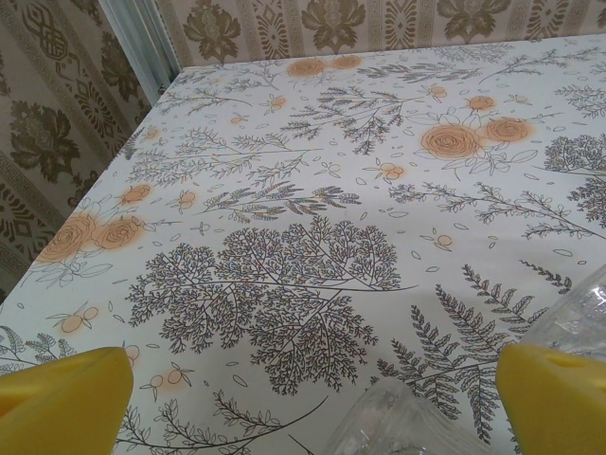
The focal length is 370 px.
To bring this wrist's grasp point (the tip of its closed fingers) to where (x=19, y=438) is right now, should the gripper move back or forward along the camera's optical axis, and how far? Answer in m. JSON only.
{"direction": "back", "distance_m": 0.033}

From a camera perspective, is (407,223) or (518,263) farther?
(407,223)

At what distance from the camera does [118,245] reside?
0.24 meters

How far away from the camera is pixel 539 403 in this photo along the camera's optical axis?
0.256 feet

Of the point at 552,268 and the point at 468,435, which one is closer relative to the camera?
the point at 468,435

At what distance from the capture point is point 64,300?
220mm

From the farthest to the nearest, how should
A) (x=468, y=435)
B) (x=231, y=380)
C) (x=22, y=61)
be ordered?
(x=22, y=61) > (x=231, y=380) > (x=468, y=435)

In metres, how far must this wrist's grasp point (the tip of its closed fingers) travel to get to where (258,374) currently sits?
0.09

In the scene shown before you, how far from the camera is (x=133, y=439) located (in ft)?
0.53

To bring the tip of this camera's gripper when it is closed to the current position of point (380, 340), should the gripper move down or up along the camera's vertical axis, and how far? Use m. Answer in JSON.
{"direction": "down", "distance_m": 0.019}

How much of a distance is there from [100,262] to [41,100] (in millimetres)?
185

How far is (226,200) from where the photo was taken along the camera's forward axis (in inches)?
10.14

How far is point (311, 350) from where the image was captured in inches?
6.97

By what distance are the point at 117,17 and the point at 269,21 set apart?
162 mm

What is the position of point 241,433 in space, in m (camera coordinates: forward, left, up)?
(0.157, 0.028, -0.088)

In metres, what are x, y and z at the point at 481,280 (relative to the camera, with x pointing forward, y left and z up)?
(0.188, -0.090, -0.027)

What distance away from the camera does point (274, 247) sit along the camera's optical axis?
223 millimetres

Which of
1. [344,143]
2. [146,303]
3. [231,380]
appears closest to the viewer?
[231,380]

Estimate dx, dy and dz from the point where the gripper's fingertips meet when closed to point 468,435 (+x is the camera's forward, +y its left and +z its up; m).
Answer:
(0.050, -0.062, -0.047)

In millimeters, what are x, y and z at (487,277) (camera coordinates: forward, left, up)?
(189, -93, -25)

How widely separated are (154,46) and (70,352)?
366 millimetres

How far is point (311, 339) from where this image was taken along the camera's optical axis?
18.0 cm

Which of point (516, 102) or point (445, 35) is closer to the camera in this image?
point (516, 102)

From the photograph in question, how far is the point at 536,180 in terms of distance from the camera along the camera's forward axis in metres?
0.23

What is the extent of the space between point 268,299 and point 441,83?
24.3cm

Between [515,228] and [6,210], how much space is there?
367 mm

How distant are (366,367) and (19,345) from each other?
0.627 ft
